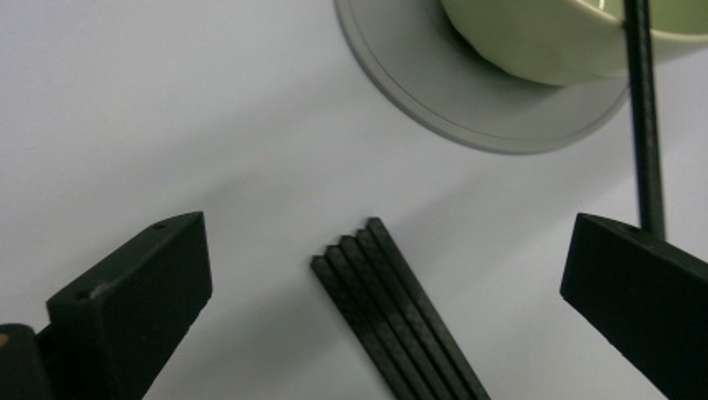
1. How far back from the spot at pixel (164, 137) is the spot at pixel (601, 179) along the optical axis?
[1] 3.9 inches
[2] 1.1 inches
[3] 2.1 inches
2
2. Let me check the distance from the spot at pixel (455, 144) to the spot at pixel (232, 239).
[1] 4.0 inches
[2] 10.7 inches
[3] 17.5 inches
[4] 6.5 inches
1
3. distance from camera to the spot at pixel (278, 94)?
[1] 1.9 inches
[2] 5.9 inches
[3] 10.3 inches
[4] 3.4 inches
2
